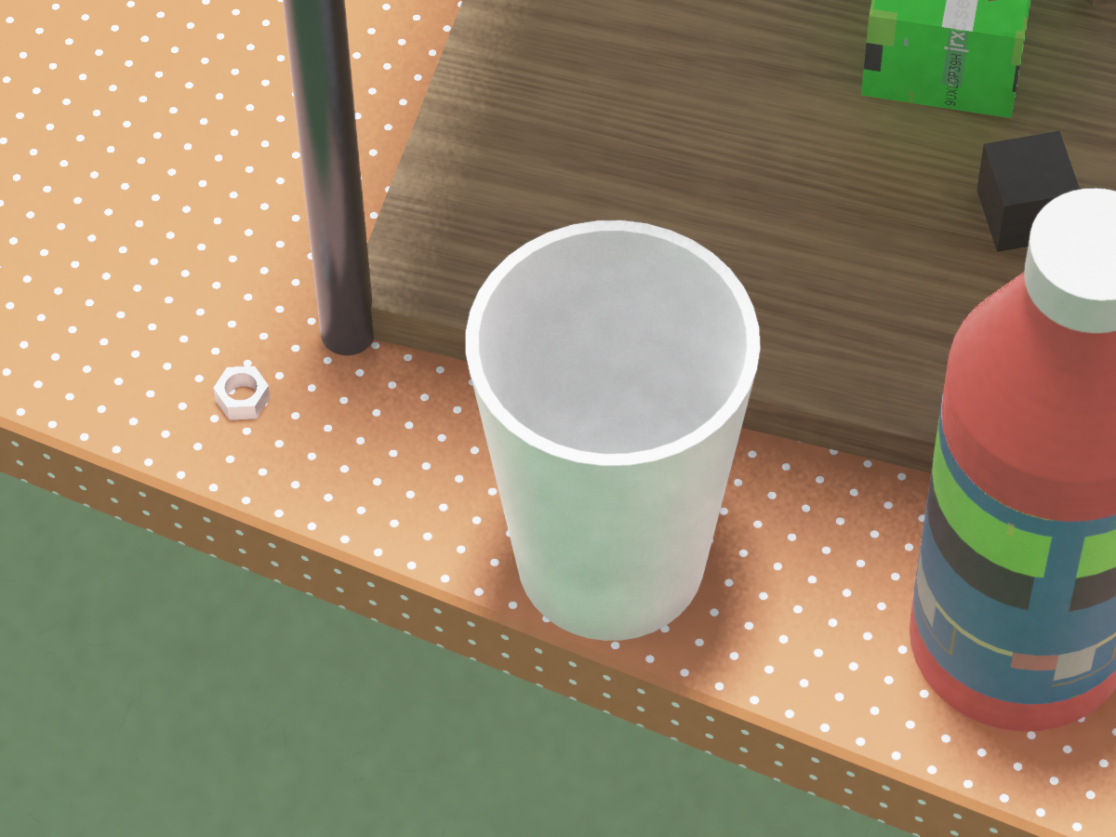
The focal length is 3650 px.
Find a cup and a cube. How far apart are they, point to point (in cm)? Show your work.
Cup: pixel (612, 382), depth ~ 94.2 cm
Cube: pixel (1022, 184), depth ~ 98.6 cm
Gap in the image plane ~ 12.4 cm
Depth gap = 98.6 - 94.2 = 4.4 cm
Total distance = sqrt(gap in the image plane**2 + depth gap**2) = sqrt(12.4**2 + 4.4**2) = 13.2 cm
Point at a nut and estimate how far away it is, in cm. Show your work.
Pixel: (237, 380)
Edge pixels: (215, 394), (268, 391)
Span in pixels = sqrt((268 - 215)**2 + (394 - 391)**2) = 53 px
Physical span ~ 1.4 cm
Depth = focal length * physical span / span in pixels = 3650 * 1.4 / 53 = 96.4 cm
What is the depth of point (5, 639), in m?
1.977
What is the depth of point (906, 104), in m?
1.027
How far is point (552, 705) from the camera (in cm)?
195.3
